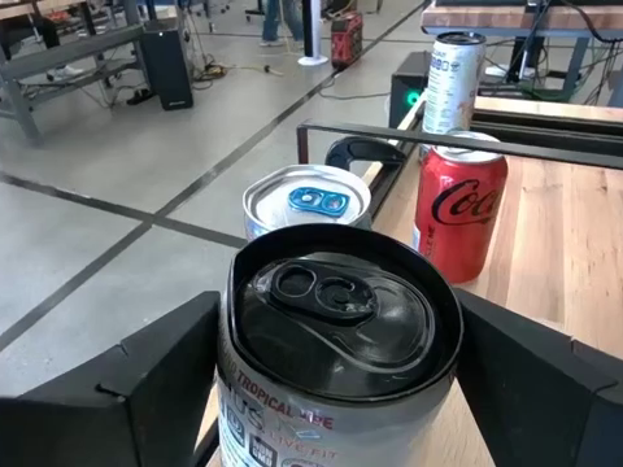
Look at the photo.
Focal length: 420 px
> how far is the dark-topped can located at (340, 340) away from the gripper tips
1.8 cm
